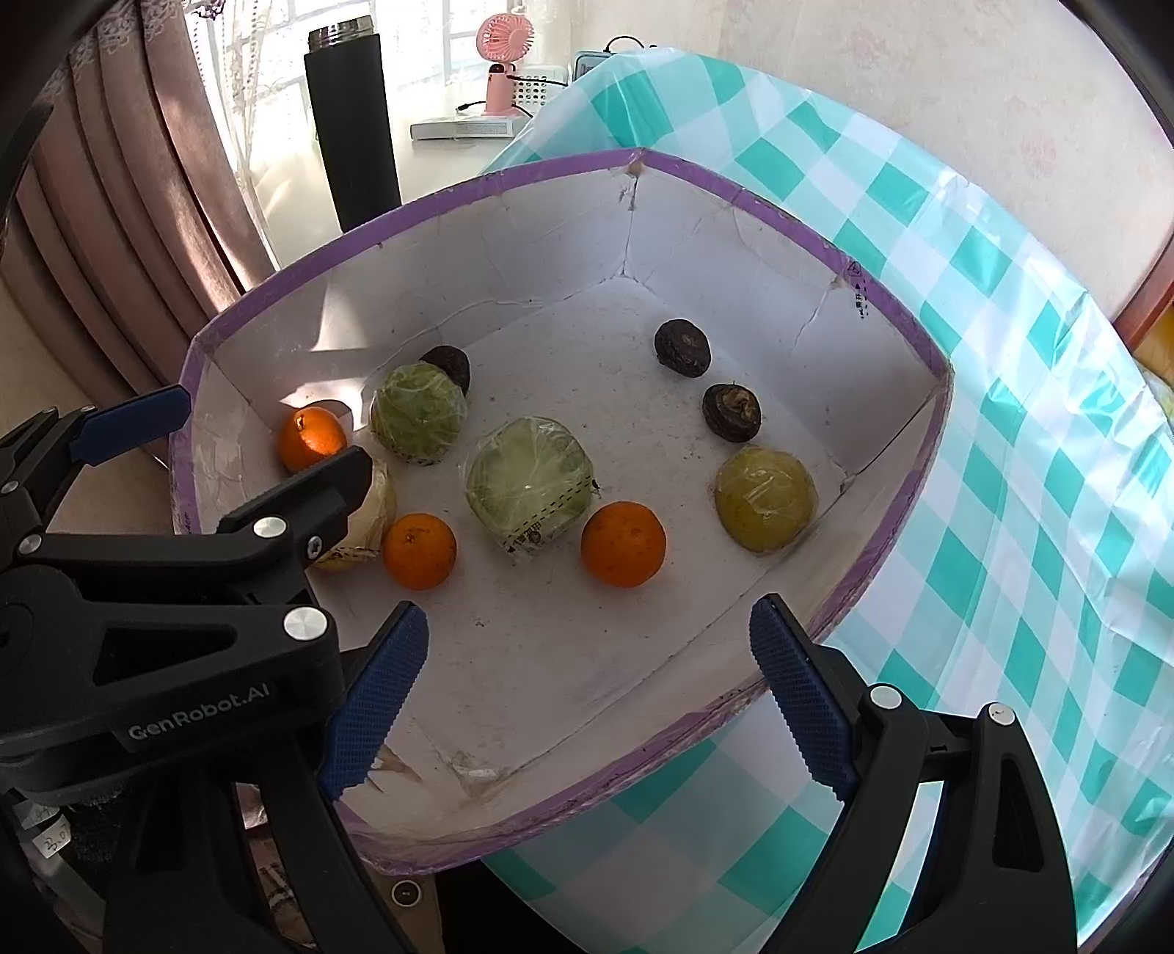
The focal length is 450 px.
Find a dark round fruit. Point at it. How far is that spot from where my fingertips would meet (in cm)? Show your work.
Where the fingertips would meet: pixel (594, 611), depth: about 12.9 cm
Dark round fruit: pixel (682, 346), depth: about 27.6 cm
Forward = object depth - fingertip depth = 27.6 - 12.9 = 14.7 cm
Right of the fingertips: about 5.8 cm
Down from the fingertips: about -12.7 cm
Distance = sqrt(forward^2 + right^2 + down^2) = sqrt(14.7^2 + 5.8^2 + (-12.7)^2) = 20.3 cm
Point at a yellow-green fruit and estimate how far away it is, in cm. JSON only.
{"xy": [764, 494], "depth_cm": 22.8}
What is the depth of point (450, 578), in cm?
22.8
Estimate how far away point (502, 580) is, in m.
0.23
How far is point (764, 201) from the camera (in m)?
0.22
